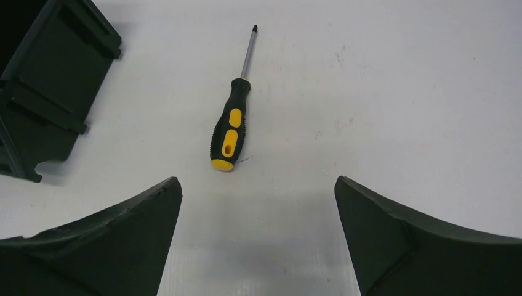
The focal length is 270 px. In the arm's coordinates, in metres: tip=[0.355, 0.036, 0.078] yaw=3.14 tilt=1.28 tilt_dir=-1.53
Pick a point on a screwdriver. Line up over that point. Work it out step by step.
Screwdriver: at (227, 141)
Where the gripper would land: (270, 205)
Offset right in the picture ≈ -0.031 m
Offset up in the picture ≈ 0.045 m
Picture right, in the arm's axes = (cos(yaw), sin(yaw)) = (cos(3.14), sin(3.14)) = (-1.000, 0.002)
Picture up, in the arm's axes = (-sin(yaw), cos(yaw)) = (-0.002, -1.000)
Move = offset right × picture right + offset up × picture up = -0.031 × (-1.000, 0.002) + 0.045 × (-0.002, -1.000) = (0.031, -0.045) m
Goal = tip + move = (0.355, 0.036) + (0.031, -0.045) = (0.386, -0.009) m
Distance to move = √(0.031² + (-0.045)²) = 0.055 m
Lined up to begin with (within 0.02 m)? 0.055 ≥ 0.02, so no
